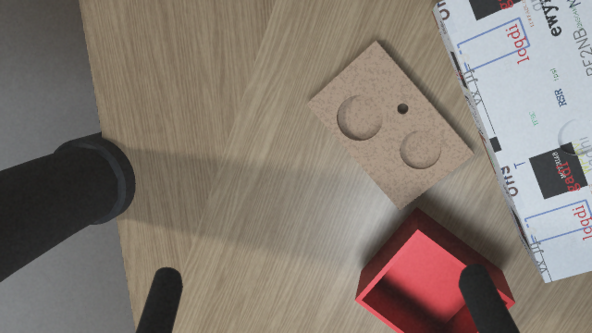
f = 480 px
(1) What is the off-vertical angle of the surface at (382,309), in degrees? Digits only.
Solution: 1
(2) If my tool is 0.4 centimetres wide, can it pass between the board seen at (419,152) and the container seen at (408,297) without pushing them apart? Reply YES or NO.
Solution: YES.
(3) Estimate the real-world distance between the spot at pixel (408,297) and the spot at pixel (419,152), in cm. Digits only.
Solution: 14.0
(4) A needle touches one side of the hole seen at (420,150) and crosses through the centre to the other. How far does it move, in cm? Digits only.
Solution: 3.4
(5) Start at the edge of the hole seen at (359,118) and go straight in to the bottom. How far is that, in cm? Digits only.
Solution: 0.8
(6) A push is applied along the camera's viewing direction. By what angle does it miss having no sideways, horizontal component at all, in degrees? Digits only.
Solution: 19
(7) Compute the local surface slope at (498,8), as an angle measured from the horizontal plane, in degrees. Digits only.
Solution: 0
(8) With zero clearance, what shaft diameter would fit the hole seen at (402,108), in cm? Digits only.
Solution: 0.9
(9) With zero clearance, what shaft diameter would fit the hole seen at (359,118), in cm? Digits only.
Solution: 4.0
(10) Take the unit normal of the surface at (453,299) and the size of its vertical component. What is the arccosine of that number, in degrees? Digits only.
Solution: 0
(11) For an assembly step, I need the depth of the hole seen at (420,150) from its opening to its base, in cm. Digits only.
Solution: 0.6
